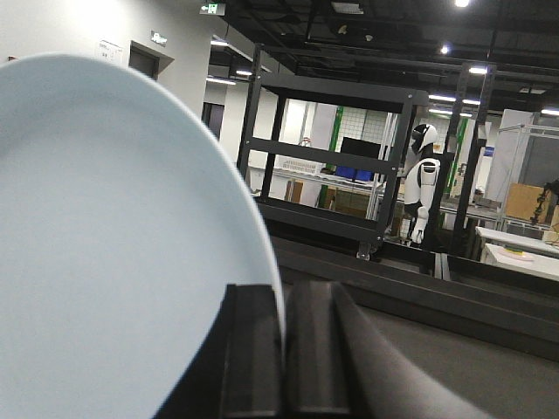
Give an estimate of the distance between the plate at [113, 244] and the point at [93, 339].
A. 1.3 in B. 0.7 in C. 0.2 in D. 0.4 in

A.

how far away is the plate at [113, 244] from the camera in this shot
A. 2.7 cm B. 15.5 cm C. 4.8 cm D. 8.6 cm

B.

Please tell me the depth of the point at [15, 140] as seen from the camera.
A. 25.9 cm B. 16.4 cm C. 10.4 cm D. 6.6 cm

B.

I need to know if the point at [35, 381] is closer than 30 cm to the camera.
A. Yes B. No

A.

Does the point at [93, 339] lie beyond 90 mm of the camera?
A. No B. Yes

B.

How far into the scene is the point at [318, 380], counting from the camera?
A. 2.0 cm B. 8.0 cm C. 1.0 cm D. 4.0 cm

B.

